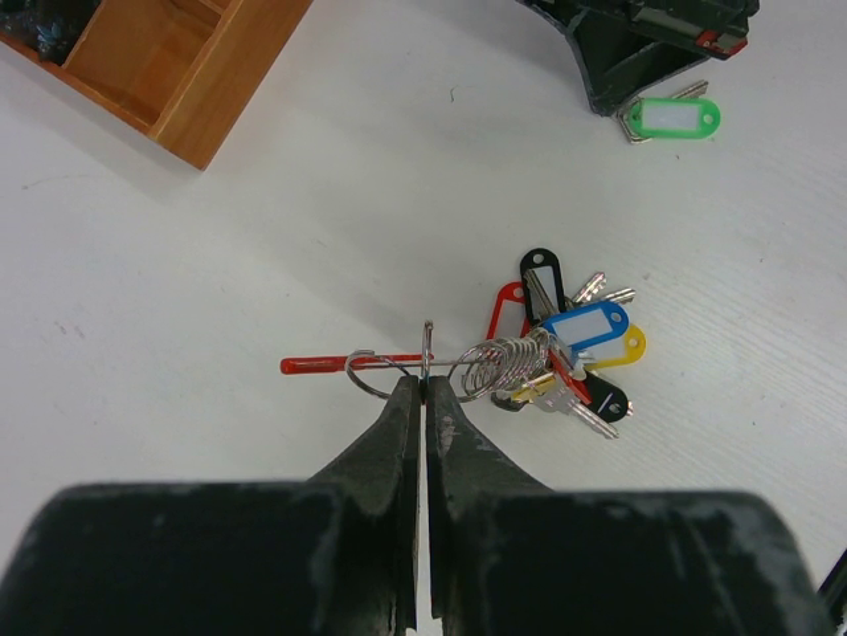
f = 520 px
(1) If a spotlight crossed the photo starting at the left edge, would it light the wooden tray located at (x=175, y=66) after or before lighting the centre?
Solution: Before
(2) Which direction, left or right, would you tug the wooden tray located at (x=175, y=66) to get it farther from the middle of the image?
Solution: Left
